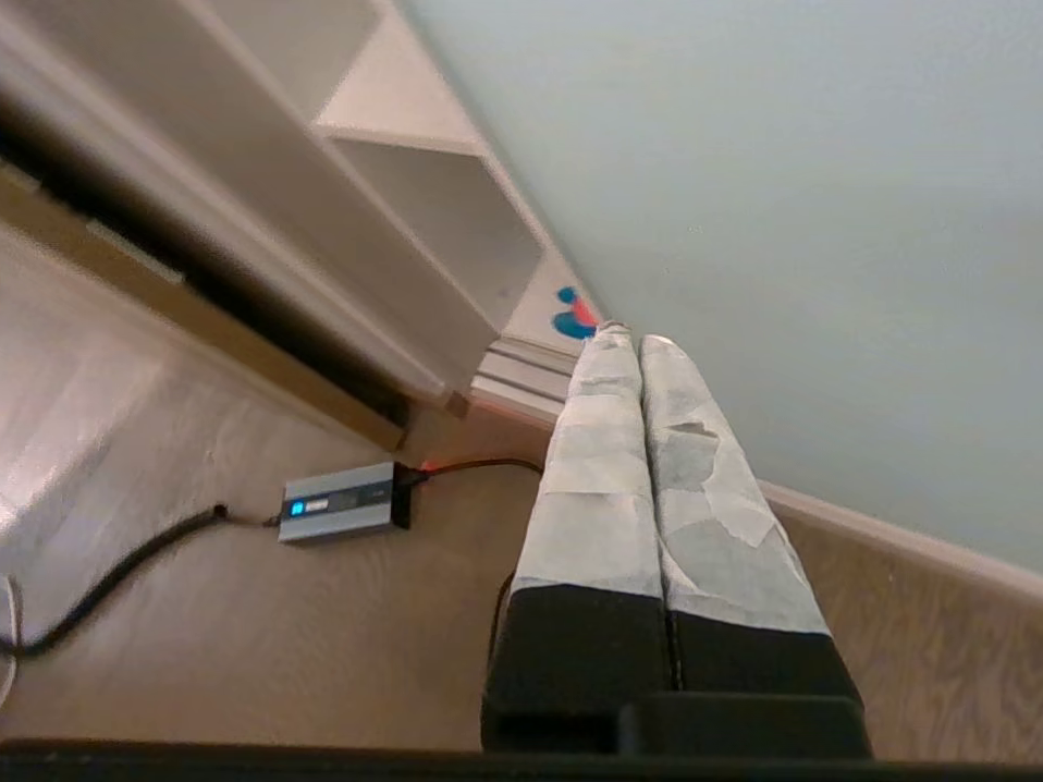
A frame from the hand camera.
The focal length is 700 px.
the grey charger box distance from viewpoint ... 45 inches.
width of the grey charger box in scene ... 4 inches.
